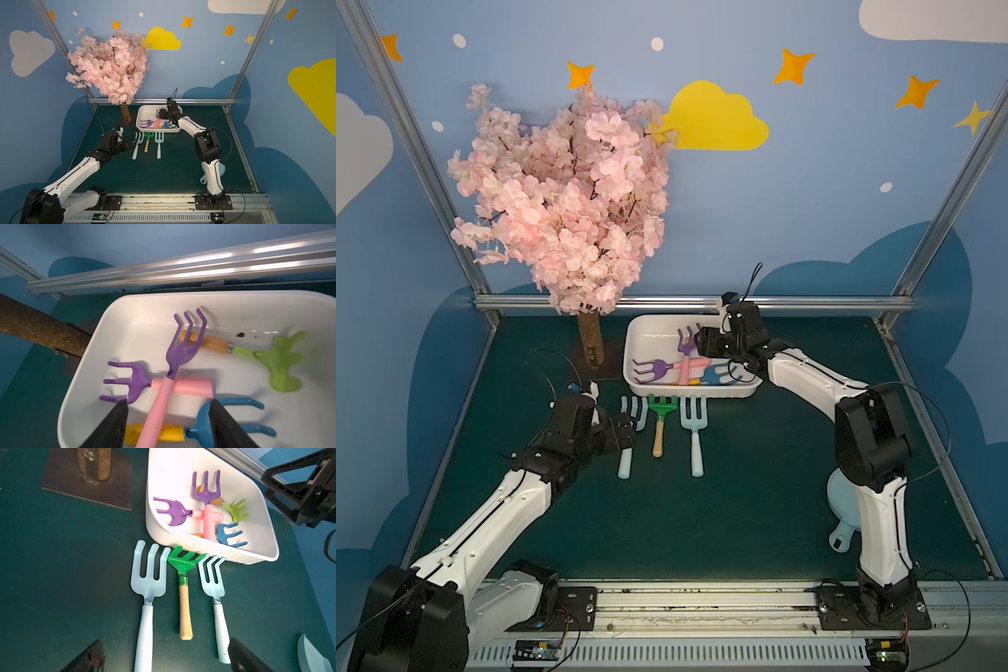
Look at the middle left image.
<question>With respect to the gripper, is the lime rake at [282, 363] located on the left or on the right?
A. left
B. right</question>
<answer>B</answer>
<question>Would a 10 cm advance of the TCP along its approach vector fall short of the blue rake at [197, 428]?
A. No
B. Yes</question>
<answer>A</answer>
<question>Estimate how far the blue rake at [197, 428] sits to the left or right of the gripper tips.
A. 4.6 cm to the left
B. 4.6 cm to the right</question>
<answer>B</answer>
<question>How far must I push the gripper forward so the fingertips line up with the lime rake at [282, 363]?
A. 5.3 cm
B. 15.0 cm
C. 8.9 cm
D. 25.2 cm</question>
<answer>C</answer>
